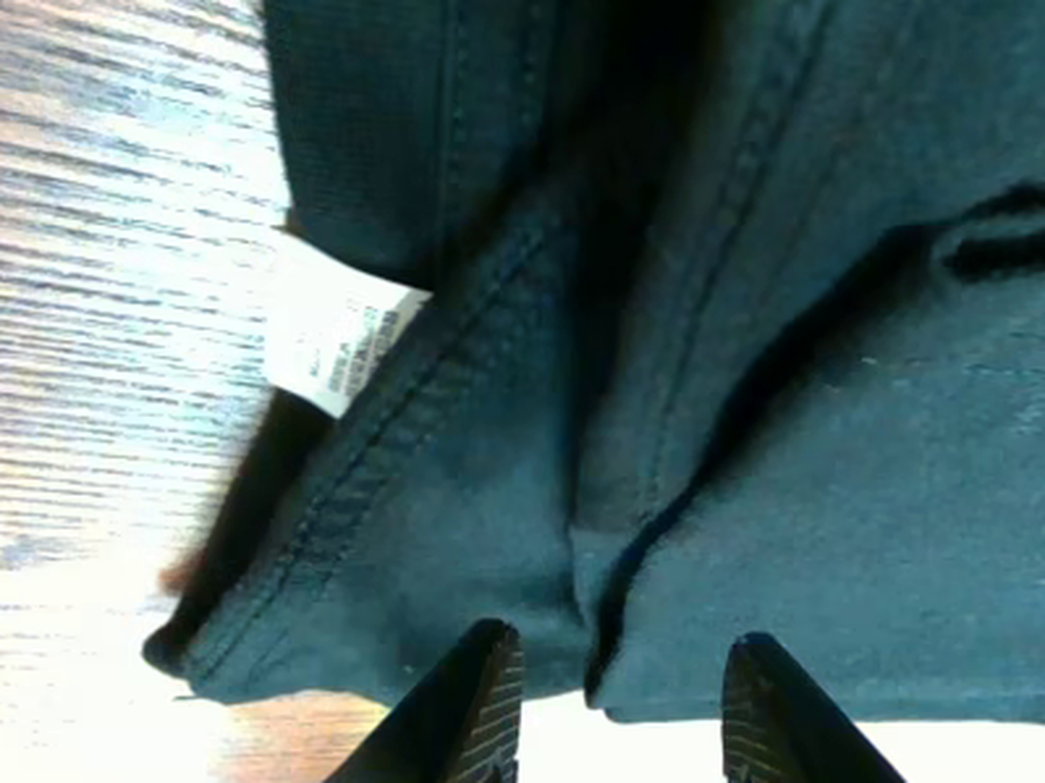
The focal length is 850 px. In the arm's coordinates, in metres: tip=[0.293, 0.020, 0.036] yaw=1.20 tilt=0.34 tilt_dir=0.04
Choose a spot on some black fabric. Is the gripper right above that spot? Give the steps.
Black fabric: at (915, 202)
Going straight down, the gripper lands at: (588, 436)
Error right in the picture ≈ 0.040 m
Error up in the picture ≈ 0.035 m
Picture right, in the arm's axes = (cos(yaw), sin(yaw)) = (cos(1.20), sin(1.20)) = (0.362, 0.932)
Picture up, in the arm's axes = (-sin(yaw), cos(yaw)) = (-0.932, 0.362)
Move = error right × picture right + error up × picture up = 0.040 × (0.362, 0.932) + 0.035 × (-0.932, 0.362) = (-0.018, 0.050) m
Goal = tip + move = (0.293, 0.020) + (-0.018, 0.050) = (0.275, 0.070) m
Length of the move = √((-0.018)² + 0.050²) = 0.053 m
Lined up (within 0.02 m)? 0.053 ≥ 0.02, so no
